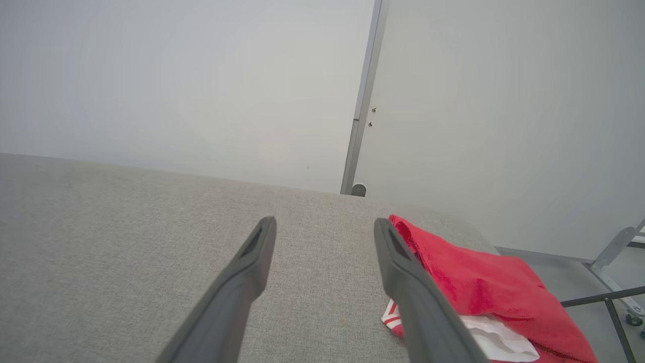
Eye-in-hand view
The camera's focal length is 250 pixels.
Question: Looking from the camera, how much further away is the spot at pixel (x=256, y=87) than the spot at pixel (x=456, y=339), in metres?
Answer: 0.462 m

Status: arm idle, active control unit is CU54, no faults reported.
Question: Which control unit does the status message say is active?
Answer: CU54

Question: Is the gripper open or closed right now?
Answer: The gripper is open.

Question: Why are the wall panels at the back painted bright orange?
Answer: They aren't orange; the panels are a pale whitish grey.

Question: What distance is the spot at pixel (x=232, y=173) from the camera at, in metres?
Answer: 0.619 m

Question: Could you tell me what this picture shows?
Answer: A gripper's two fingers reach over a grey fabric-like surface with some crumpled cloth on it, in front of pale wall panels.

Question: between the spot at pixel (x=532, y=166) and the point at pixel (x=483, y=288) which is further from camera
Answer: the spot at pixel (x=532, y=166)

